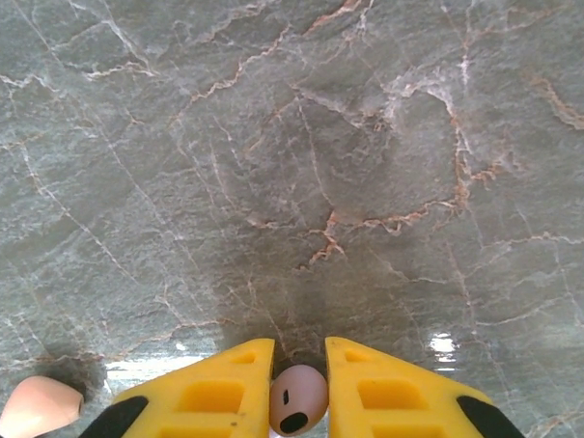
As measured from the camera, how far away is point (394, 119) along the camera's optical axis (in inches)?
3.19

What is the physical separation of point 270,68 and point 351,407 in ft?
0.221

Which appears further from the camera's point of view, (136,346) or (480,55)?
(136,346)

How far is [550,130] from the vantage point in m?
0.079

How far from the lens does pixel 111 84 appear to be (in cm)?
8.4

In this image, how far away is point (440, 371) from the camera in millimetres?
93

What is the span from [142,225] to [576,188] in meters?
0.099

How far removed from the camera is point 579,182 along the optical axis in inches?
3.19

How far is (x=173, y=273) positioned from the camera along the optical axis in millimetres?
92

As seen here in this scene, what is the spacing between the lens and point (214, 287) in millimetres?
92

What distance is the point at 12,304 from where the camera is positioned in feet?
0.320

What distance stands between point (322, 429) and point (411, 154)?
7.4 centimetres

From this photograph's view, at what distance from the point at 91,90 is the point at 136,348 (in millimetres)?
64

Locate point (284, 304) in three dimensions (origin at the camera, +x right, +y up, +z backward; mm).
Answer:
(-2, -21, -92)

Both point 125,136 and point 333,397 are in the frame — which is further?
point 125,136

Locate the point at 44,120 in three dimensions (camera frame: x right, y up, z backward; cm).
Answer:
(-5.7, 2.3, -8.7)

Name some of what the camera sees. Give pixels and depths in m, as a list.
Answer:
- table [441, 343]: 0.091 m
